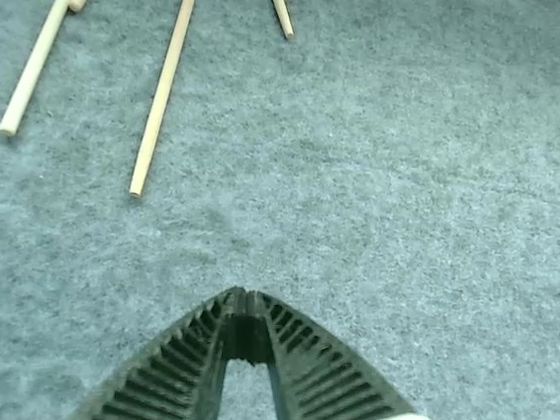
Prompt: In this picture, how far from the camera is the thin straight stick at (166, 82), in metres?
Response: 0.210 metres

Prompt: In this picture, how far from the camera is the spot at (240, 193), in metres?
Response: 0.199 metres

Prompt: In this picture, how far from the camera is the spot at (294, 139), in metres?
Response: 0.219 metres

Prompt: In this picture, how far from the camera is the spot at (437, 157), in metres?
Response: 0.235 metres

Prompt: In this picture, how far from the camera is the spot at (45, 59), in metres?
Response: 0.200 metres

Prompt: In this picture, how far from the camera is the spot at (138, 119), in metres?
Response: 0.201 metres

